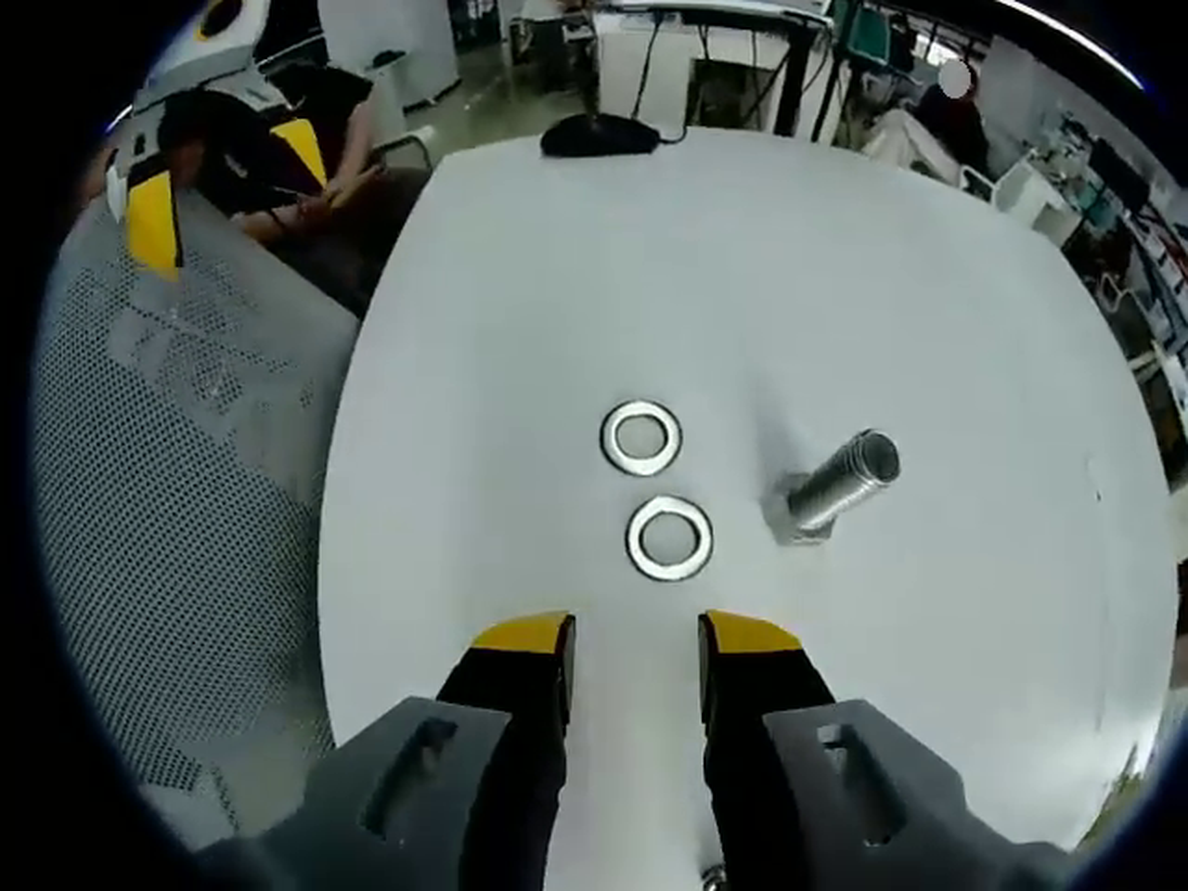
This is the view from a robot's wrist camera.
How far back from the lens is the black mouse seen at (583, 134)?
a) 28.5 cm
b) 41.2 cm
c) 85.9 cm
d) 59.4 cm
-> a
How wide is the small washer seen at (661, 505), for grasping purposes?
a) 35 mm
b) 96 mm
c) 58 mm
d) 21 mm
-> a
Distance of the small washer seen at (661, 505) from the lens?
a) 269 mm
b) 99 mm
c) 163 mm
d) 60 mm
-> c
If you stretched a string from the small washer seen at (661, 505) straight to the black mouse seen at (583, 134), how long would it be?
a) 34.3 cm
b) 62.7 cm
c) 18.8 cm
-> a
